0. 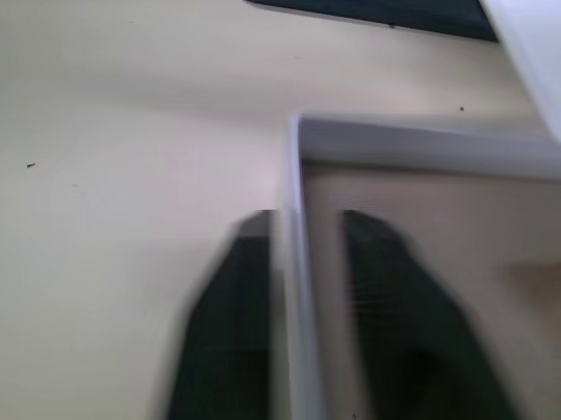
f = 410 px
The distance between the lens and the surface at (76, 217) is 11.7 cm.
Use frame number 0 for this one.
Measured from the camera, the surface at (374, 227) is 8.8 cm away.
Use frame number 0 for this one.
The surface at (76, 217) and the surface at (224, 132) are 5.4 cm apart.
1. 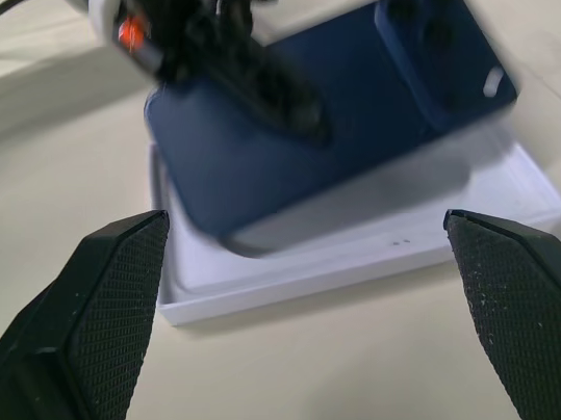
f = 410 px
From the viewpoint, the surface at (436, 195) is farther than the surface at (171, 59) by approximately 3.1 cm.
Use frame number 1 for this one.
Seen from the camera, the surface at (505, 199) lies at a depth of 20.1 cm.
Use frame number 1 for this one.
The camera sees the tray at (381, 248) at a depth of 18.9 cm.
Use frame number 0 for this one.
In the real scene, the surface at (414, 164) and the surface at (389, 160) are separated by 0.9 cm, point to point.
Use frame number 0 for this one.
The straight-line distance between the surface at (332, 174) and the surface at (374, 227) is 3.7 cm.
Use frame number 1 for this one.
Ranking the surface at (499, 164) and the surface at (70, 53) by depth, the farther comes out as the surface at (70, 53).
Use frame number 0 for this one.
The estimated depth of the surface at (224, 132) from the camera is 13.9 cm.
